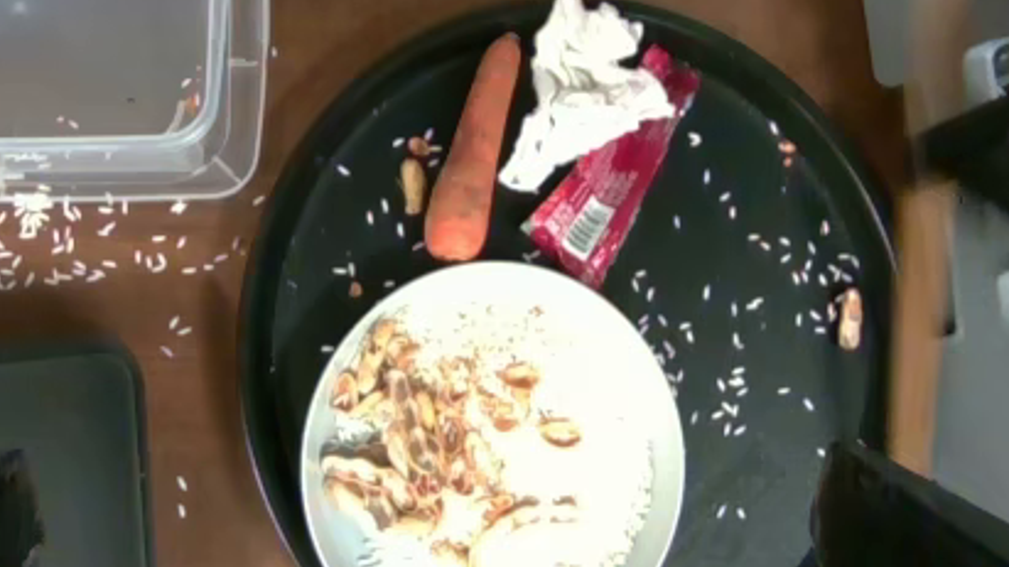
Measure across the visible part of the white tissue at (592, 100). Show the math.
True size: about 6.5 cm
Edges: (533, 85), (656, 117)
Apparent size = sqrt((656 - 533)^2 + (117 - 85)^2) = 127 px
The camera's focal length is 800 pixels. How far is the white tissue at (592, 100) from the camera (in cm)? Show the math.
Depth = focal length * true size / apparent size = 800 * 6.5 / 127 = 40.9 cm
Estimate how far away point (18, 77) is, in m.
0.378
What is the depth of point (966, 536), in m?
0.070
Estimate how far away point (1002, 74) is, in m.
0.412
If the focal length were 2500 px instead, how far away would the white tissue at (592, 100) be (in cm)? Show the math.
Depth = focal length * true size / apparent size = 2500 * 6.5 / 127 = 128.0 cm
